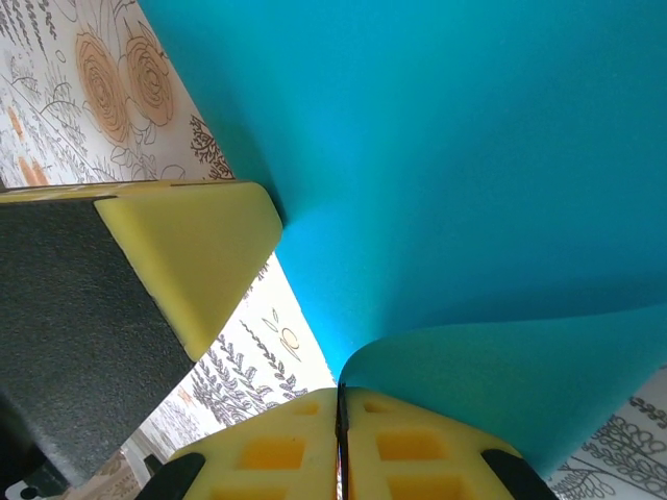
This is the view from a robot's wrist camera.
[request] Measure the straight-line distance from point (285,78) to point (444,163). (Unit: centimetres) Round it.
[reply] 4cm
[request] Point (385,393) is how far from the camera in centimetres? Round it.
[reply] 9cm
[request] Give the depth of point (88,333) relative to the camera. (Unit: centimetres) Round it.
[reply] 7cm
